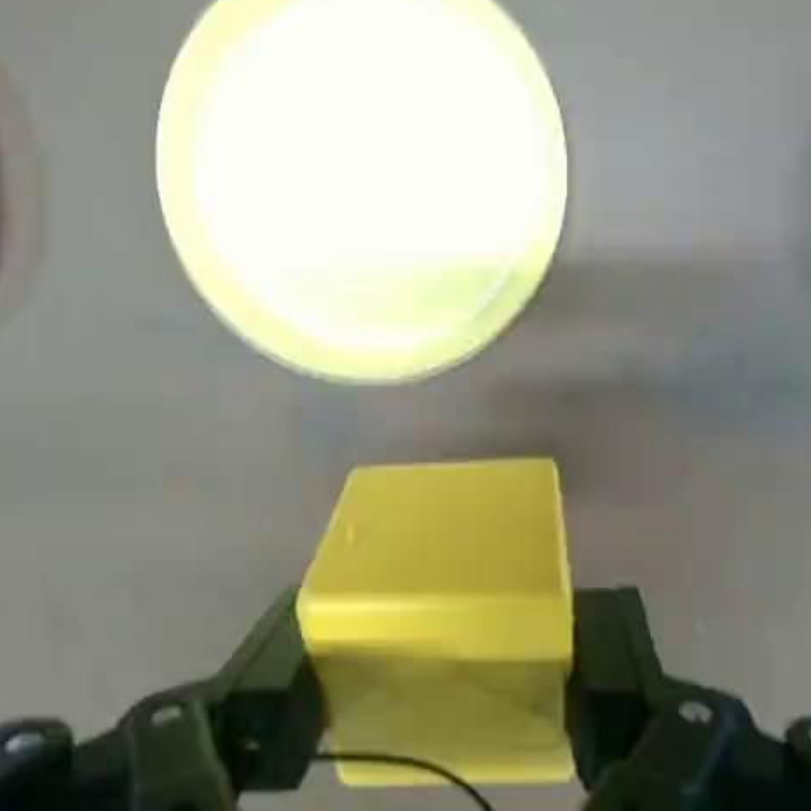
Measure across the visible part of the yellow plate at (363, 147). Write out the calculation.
Real size ≈ 18.4 cm
Opposite edges: (157, 177), (565, 177)
Size in pixels = 565 - 157 = 408 px
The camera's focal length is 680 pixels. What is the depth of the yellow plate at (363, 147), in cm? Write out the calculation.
Distance from the camera = focal length × real size / size in pixels = 680 × 18.4 / 408 = 30.7 cm
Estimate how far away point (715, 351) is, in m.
0.336
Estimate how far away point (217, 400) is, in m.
0.348
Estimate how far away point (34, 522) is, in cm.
36.8
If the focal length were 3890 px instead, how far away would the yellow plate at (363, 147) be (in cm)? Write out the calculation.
Distance from the camera = focal length × real size / size in pixels = 3890 × 18.4 / 408 = 175.4 cm
